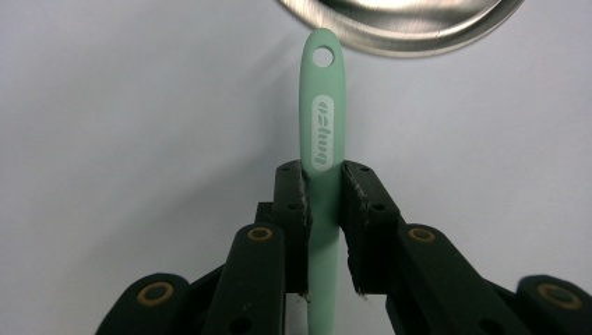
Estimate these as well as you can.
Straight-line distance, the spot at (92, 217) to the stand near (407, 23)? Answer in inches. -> about 6.1 inches
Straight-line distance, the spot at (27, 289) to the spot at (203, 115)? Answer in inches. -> about 4.0 inches
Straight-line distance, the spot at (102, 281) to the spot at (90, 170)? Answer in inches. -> about 1.8 inches
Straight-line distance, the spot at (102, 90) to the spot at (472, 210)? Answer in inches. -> about 6.7 inches
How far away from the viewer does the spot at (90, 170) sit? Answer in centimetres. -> about 12.4 centimetres
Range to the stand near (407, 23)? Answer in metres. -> about 0.131 metres
